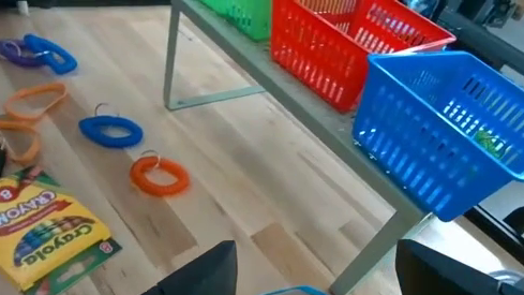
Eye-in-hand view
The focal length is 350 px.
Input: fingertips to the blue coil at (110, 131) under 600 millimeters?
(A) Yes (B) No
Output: A
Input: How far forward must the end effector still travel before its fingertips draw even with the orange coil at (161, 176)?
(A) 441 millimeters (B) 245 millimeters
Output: B
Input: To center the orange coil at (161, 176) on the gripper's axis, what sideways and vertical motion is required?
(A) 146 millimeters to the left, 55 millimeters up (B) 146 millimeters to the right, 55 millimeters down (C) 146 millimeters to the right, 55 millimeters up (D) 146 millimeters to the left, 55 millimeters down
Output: D
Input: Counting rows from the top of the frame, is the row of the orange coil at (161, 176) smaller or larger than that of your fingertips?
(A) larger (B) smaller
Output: B
